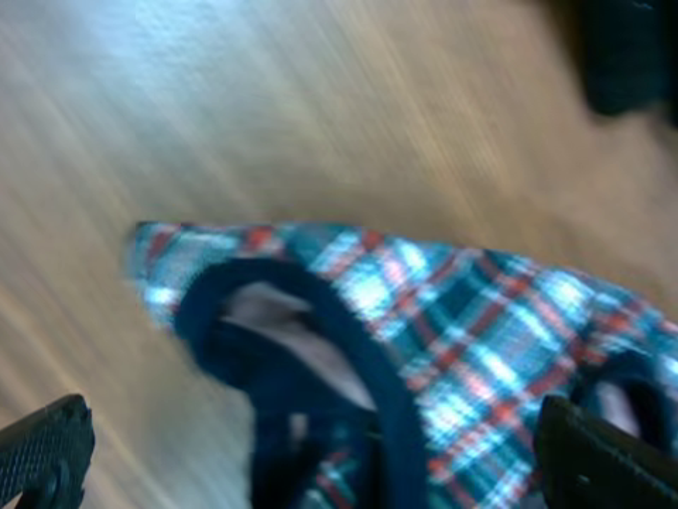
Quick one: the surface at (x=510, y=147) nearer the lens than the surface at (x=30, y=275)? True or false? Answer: false
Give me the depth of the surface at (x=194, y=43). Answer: 0.193 metres
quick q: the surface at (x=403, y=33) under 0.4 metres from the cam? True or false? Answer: true
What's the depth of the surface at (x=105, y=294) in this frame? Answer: 0.208 metres
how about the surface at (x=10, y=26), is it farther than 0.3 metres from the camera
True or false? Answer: false
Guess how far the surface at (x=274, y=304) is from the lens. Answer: 0.198 metres
